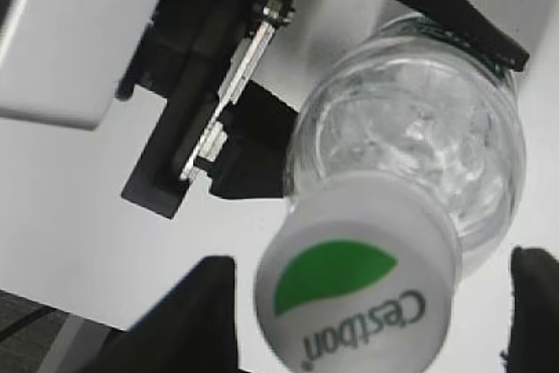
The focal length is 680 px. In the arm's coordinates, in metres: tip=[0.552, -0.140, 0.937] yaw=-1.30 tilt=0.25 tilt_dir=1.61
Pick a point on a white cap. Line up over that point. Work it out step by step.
White cap: pixel (356, 281)
Where the gripper would land: (373, 306)
Gap right in the picture ~ 0.002 m
Gap up in the picture ~ 0.017 m
Picture right, in the arm's axes = (cos(yaw), sin(yaw)) = (cos(-1.30), sin(-1.30)) = (0.267, -0.964)
Picture up, in the arm's axes = (-sin(yaw), cos(yaw)) = (0.964, 0.267)
Move = gap right * picture right + gap up * picture up = 0.002 * (0.267, -0.964) + 0.017 * (0.964, 0.267) = (0.017, 0.003) m
Goal = tip + move = (0.552, -0.140) + (0.017, 0.003) = (0.569, -0.137) m
Length of the move = sqrt(0.017**2 + 0.003**2) = 0.017 m
Lined up already (within 0.02 m)? 0.017 < 0.02, so yes
